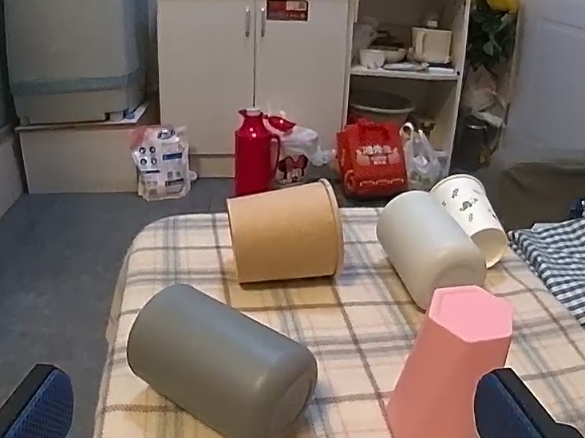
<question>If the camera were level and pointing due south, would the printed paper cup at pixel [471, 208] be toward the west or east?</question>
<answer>West</answer>
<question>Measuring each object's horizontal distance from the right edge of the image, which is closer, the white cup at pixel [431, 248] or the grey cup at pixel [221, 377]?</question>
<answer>The white cup</answer>
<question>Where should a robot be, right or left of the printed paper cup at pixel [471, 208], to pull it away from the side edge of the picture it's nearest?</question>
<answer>Left</answer>
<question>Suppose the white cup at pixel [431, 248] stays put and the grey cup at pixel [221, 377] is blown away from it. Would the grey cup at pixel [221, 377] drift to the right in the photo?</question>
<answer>No</answer>
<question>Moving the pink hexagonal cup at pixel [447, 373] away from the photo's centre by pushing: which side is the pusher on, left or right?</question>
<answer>Left</answer>
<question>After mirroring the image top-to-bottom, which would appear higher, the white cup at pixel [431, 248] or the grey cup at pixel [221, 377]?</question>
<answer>The grey cup</answer>
